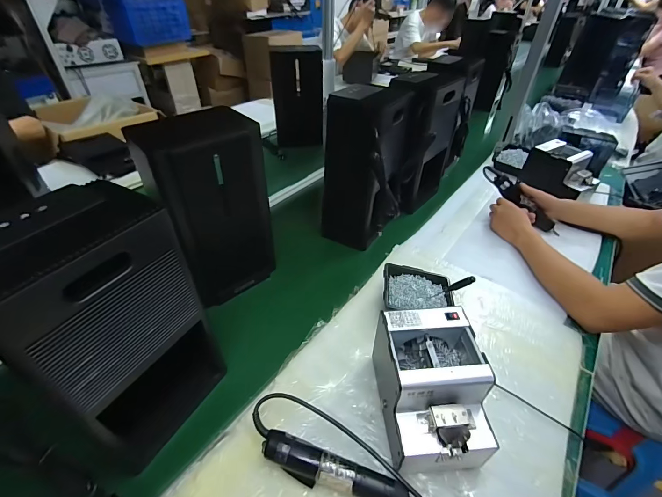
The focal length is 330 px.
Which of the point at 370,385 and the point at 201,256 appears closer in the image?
the point at 370,385

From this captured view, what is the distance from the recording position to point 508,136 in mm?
1321

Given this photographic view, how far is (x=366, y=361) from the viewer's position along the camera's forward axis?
580 millimetres

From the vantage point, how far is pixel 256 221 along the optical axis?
2.170ft

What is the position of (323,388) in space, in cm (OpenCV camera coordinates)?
(-1.3, 23.6, 55.2)

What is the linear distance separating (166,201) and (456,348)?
51.5cm

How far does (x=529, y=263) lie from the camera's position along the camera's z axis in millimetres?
798

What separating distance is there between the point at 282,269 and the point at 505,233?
588 millimetres

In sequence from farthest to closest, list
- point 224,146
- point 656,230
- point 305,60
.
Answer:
1. point 305,60
2. point 656,230
3. point 224,146

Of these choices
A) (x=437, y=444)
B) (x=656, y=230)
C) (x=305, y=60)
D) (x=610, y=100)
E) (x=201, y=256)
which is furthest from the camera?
(x=610, y=100)

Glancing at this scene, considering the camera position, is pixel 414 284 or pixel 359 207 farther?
pixel 359 207

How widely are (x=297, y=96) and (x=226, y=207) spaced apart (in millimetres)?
857

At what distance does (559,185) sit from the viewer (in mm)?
989

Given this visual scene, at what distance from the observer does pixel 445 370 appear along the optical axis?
1.381 feet

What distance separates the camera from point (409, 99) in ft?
2.446

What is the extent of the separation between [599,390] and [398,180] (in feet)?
2.302

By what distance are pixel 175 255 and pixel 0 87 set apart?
1.245 m

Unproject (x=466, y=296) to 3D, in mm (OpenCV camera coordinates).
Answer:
(296, 105, 710)

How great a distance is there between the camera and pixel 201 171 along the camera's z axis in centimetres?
52.7

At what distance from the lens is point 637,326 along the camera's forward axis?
1.875ft

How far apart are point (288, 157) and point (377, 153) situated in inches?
28.46

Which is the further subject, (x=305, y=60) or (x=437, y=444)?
(x=305, y=60)

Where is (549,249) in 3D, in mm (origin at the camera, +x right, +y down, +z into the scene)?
(502, 2, 749)
